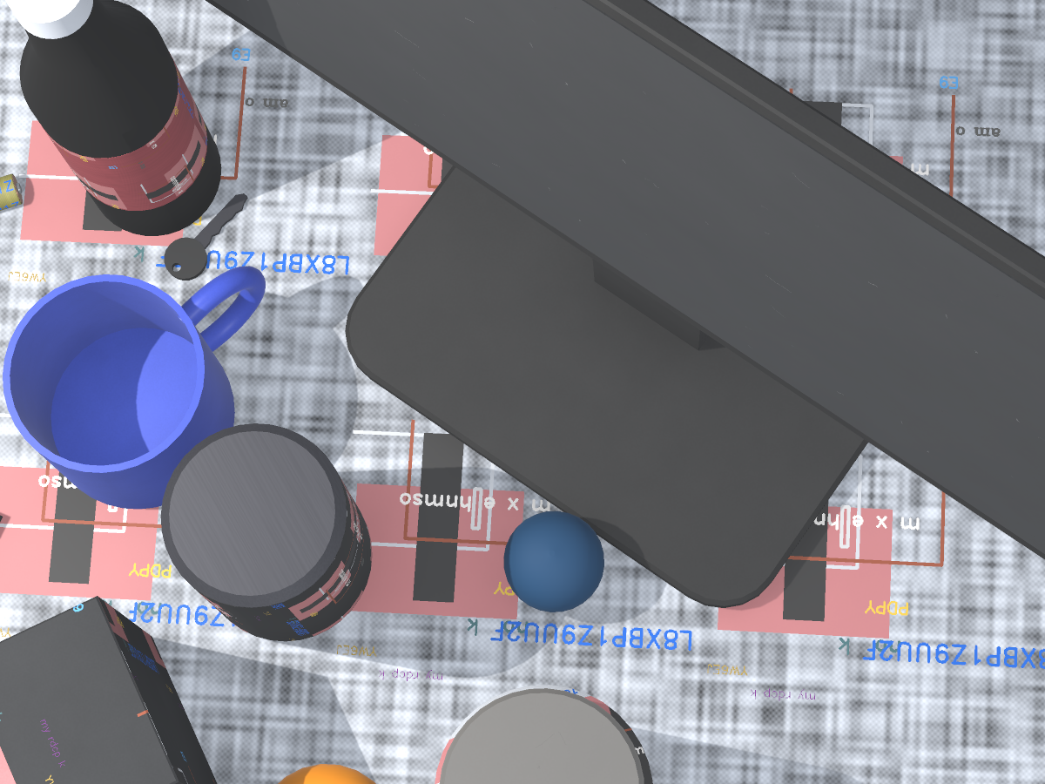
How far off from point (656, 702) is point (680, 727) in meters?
0.015

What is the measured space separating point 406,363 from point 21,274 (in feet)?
0.589

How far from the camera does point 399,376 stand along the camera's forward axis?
119.6 cm

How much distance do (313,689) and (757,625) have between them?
192 millimetres

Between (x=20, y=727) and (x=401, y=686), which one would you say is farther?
(x=401, y=686)

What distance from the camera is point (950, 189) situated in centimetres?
121.3

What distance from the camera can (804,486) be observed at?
117.7cm

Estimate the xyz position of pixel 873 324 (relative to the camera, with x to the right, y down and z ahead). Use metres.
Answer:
(0.120, -0.023, 0.937)

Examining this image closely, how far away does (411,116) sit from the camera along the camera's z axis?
1.097 m

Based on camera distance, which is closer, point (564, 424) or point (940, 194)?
point (940, 194)

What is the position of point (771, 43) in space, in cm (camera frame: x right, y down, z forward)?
(11.2, -15.6, 123.2)

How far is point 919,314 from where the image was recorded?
89.1 cm

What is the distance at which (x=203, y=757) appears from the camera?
1164mm

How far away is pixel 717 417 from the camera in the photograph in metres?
1.185

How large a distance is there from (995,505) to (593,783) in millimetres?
187

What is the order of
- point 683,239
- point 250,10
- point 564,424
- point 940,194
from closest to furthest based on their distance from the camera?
point 940,194
point 683,239
point 250,10
point 564,424

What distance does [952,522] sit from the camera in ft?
3.873
